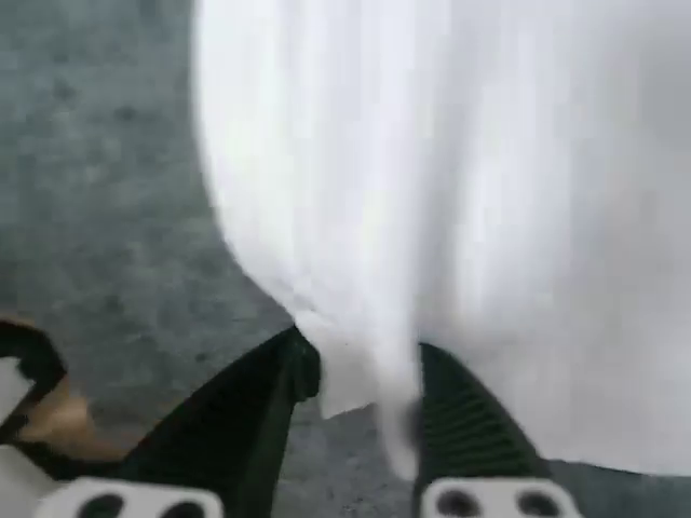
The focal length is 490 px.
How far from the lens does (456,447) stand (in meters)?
0.089

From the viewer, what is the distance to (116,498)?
7.2 centimetres

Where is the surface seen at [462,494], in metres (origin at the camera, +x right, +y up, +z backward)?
(0.016, -0.036, -0.075)

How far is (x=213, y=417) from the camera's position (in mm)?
95

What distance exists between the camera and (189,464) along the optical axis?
0.084m

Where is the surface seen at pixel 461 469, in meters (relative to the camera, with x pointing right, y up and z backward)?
(0.018, -0.036, -0.084)

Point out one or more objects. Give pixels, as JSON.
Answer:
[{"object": "white shirt", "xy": [455, 215]}]

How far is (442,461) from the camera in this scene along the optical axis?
3.36 inches

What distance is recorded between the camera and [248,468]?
8.5cm

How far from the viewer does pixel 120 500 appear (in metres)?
0.073

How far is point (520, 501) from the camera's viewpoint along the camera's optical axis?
76mm
